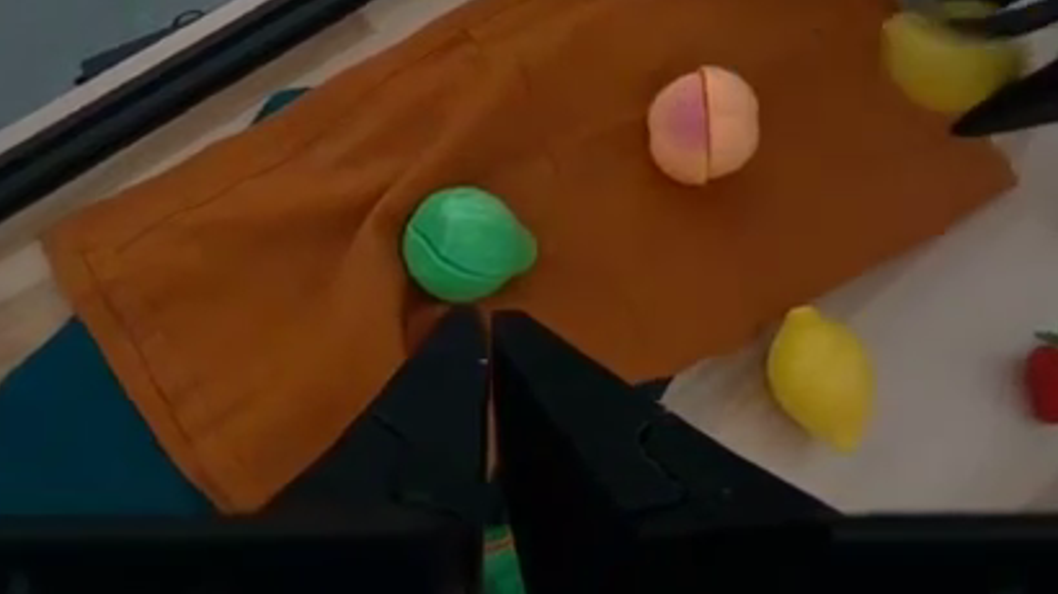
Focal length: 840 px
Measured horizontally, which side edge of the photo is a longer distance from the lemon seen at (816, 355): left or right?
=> Left.
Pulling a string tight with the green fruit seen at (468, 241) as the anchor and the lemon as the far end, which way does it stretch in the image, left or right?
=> Right.
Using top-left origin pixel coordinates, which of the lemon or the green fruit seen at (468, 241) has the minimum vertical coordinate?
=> The green fruit.
